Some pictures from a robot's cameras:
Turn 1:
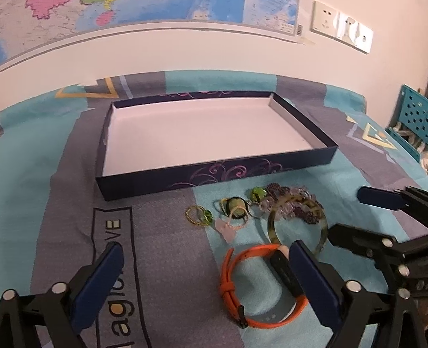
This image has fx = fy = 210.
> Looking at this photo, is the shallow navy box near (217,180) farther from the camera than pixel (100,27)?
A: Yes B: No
B
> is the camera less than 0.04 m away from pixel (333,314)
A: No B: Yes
A
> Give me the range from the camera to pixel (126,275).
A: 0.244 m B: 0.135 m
B
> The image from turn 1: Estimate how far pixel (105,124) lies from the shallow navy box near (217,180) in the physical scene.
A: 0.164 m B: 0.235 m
A
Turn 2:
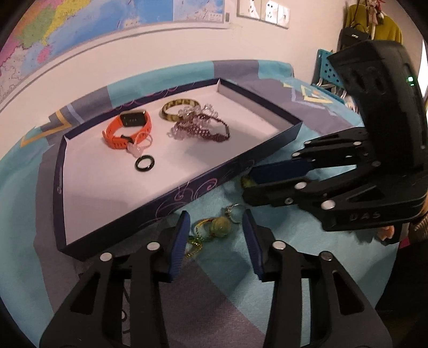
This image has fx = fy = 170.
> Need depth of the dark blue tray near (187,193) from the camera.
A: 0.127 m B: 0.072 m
A
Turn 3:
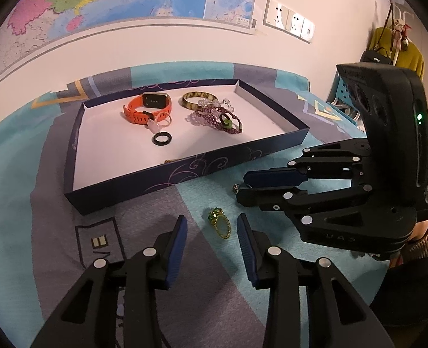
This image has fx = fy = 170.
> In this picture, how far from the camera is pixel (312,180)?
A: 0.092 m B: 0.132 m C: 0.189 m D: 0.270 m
C
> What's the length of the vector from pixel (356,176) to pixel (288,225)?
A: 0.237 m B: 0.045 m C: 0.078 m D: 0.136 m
C
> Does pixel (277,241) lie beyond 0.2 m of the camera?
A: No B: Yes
A
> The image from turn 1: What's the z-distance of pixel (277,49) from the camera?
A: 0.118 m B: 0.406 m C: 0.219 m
B
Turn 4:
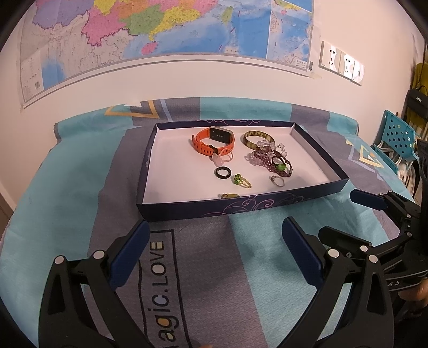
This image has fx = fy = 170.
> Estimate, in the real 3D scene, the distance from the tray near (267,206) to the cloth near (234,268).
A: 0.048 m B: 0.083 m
B
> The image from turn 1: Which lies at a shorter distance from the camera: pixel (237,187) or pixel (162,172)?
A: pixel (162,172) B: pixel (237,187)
A
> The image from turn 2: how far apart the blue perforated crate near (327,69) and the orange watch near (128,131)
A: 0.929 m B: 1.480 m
A
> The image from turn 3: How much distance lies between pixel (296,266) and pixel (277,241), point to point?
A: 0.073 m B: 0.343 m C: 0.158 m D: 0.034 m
A
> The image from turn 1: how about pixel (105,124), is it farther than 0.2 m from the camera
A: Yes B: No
A
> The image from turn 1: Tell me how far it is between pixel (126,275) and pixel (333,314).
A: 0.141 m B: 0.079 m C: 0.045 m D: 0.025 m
A
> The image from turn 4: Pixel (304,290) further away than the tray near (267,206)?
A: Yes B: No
B
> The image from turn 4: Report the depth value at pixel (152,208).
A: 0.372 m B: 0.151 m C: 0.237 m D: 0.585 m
B
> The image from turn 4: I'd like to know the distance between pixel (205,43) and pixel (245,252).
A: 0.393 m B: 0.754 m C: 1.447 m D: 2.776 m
A
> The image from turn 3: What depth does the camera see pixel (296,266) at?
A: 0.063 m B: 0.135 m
A
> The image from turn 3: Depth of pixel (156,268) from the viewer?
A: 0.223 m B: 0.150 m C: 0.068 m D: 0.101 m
C
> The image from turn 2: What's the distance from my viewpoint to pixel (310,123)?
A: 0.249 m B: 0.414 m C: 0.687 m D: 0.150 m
A
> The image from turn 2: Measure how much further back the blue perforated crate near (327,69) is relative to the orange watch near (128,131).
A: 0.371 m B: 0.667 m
A
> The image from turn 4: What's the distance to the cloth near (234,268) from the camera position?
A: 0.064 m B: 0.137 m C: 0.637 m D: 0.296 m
B
